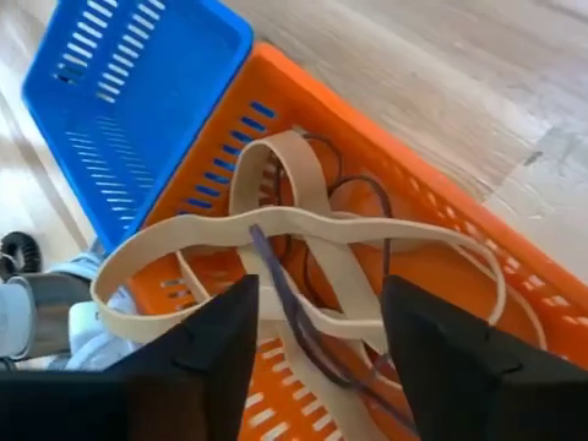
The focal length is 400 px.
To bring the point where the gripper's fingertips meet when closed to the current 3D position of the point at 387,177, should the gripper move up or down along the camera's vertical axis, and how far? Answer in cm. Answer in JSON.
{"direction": "up", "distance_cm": 3.6}

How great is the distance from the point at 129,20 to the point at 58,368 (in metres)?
0.206

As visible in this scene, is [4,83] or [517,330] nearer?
[517,330]

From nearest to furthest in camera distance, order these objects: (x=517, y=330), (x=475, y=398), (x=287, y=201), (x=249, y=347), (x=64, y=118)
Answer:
1. (x=475, y=398)
2. (x=249, y=347)
3. (x=517, y=330)
4. (x=287, y=201)
5. (x=64, y=118)

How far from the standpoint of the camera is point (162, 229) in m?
0.168

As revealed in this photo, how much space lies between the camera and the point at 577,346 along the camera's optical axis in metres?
0.122

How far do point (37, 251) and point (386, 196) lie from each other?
30.0cm

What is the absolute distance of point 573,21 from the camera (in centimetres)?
14.3

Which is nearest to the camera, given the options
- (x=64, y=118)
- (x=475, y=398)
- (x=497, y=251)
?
(x=475, y=398)

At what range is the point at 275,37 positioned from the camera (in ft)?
0.700

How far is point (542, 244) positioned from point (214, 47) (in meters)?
0.194

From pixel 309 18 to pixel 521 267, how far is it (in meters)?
0.160

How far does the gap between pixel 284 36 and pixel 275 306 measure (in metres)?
0.142

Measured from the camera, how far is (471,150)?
0.518 feet

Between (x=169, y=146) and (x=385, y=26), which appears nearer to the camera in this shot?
(x=385, y=26)

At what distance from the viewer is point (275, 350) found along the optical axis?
6.93 inches

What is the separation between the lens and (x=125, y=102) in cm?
26.9

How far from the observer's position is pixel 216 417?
0.065 m

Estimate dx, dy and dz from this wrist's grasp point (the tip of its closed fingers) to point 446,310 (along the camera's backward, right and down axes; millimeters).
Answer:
(28, 23, -1)

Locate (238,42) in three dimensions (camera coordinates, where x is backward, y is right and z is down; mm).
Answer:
(-154, -22, -69)

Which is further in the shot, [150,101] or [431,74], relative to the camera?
[150,101]

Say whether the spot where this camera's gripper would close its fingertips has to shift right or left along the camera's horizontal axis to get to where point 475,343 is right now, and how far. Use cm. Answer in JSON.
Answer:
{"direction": "right", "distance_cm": 2.3}

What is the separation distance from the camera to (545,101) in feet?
0.478

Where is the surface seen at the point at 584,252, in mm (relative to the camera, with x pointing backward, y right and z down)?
(-136, 98, 11)

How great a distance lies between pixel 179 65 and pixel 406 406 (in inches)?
8.81

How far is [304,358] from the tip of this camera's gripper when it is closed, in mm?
69

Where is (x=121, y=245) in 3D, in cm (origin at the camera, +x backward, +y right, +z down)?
(-16.1, -7.1, 1.0)
